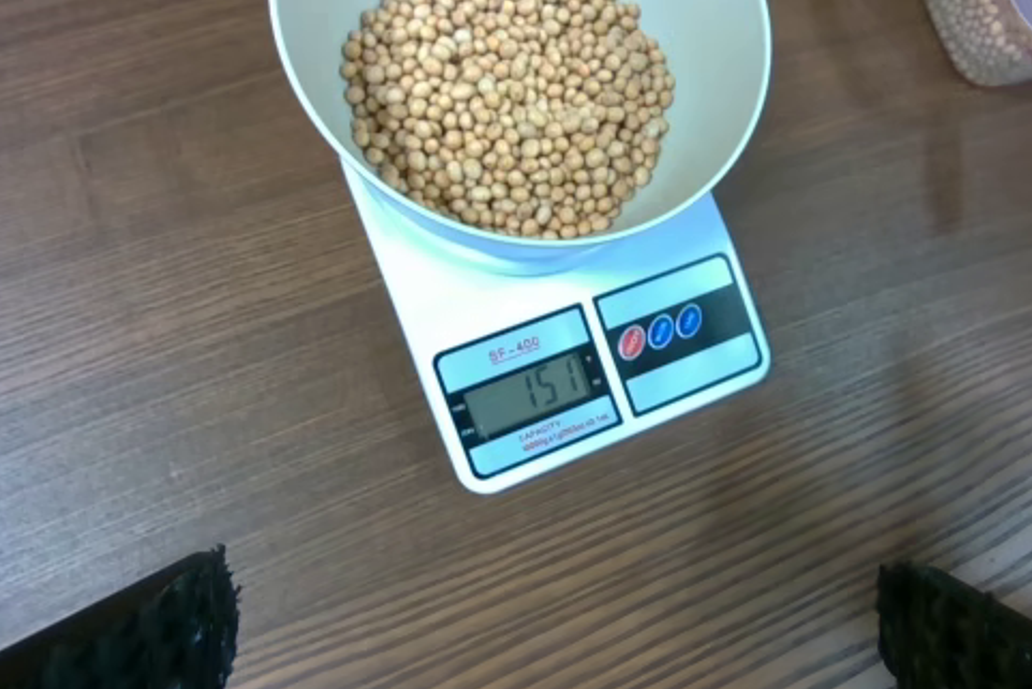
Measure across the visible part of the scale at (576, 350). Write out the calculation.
Actual size ≈ 15.1 cm
Edges: (406, 335), (722, 219)
Size in pixels = √((722 - 406)² + (335 - 219)²) = 337 px
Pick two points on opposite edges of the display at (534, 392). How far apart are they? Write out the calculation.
Actual size ≈ 5.0 cm
Edges: (473, 417), (583, 373)
Size in pixels = √((583 - 473)² + (417 - 373)²) = 118 px
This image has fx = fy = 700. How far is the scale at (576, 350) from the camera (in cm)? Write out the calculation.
Distance from the camera = focal length × actual size / size in pixels = 700 × 15.1 / 337 = 31.4 cm
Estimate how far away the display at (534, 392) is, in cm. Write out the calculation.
Distance from the camera = focal length × actual size / size in pixels = 700 × 5.0 / 118 = 29.7 cm
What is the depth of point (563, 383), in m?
0.299
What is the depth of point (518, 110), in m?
0.269
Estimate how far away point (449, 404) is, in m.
0.286
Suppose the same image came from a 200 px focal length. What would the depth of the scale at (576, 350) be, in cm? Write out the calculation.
Distance from the camera = focal length × actual size / size in pixels = 200 × 15.1 / 337 = 9.0 cm
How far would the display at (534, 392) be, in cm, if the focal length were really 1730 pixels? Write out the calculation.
Distance from the camera = focal length × actual size / size in pixels = 1730 × 5.0 / 118 = 73.3 cm
